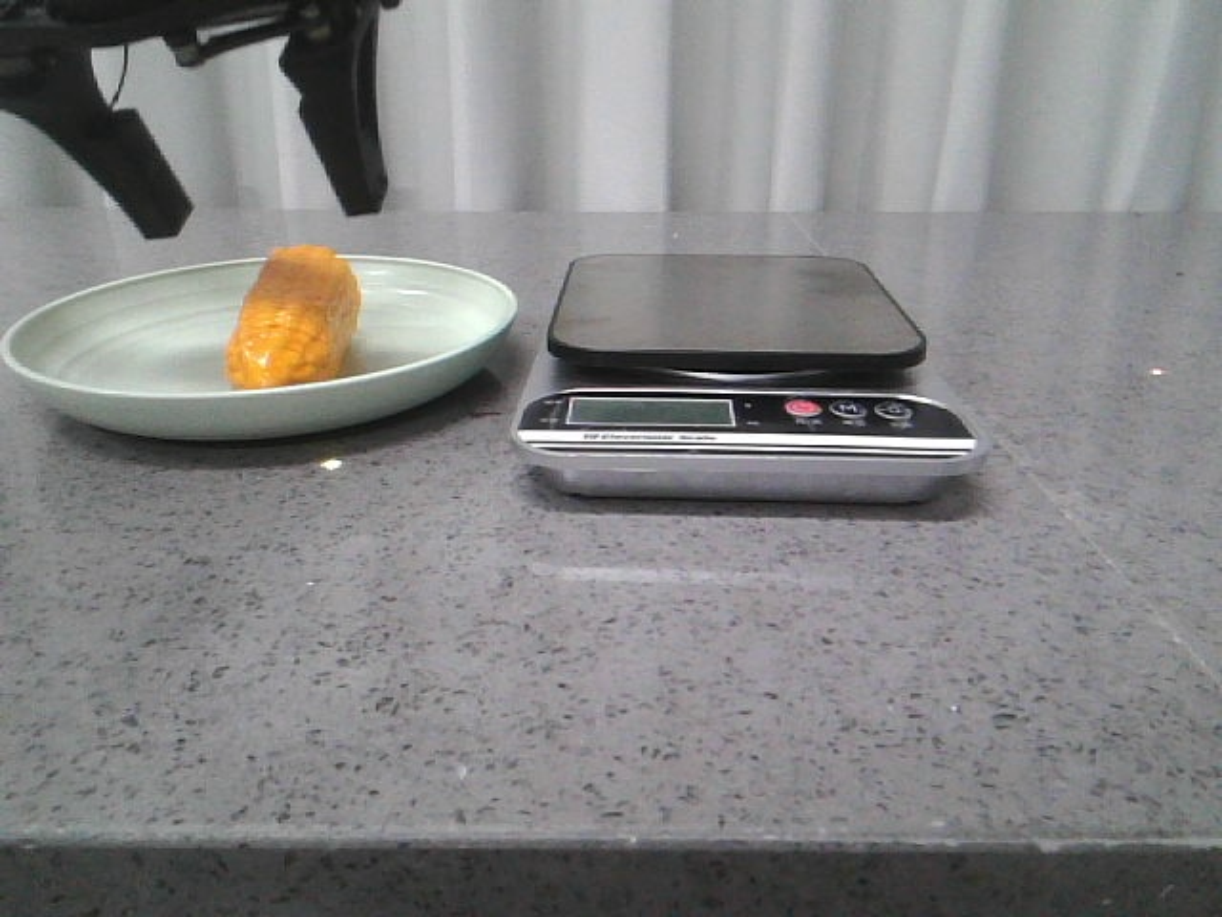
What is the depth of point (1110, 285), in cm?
78.1
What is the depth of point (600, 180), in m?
0.766
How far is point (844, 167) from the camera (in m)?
0.802
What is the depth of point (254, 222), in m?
0.852
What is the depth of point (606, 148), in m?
0.754
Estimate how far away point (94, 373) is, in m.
0.396
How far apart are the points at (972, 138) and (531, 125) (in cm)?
35.9
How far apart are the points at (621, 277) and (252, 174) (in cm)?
34.7
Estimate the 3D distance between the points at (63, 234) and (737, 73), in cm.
60.1
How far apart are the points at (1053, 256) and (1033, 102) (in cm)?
13.3
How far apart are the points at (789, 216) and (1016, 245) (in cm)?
23.3
